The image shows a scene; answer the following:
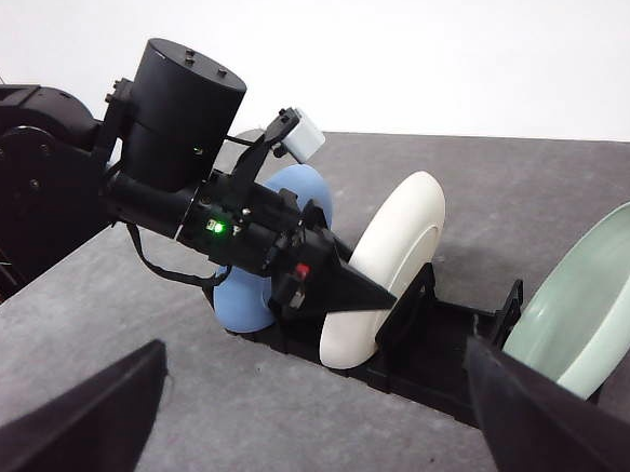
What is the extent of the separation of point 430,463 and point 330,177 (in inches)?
20.94

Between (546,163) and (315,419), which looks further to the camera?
(546,163)

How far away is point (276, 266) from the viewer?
356 mm

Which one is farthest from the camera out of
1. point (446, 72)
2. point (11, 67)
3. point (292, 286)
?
point (11, 67)

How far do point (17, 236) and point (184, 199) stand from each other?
5.060 ft

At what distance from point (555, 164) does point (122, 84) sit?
579 mm

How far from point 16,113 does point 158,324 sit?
0.417 metres

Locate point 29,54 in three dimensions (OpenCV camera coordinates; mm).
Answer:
(-918, -585, 1582)

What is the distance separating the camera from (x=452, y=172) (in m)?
0.739

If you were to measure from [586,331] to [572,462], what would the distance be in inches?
14.45

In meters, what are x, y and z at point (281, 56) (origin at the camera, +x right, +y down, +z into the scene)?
(-0.065, -0.346, 0.947)

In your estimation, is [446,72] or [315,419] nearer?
[315,419]

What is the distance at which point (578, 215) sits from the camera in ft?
1.908

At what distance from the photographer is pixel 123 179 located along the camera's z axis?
325mm

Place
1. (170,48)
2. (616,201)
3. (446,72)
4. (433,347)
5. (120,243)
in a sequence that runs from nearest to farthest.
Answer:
1. (170,48)
2. (433,347)
3. (616,201)
4. (446,72)
5. (120,243)

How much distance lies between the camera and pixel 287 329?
21.29 inches

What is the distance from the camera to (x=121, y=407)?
0.099 metres

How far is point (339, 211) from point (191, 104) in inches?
18.50

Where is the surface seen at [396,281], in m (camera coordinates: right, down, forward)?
(0.065, 0.036, 0.389)

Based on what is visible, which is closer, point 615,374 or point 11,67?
point 615,374

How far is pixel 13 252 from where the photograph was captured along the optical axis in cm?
160.3

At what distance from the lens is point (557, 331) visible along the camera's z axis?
43.0 cm

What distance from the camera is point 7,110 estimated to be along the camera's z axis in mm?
293
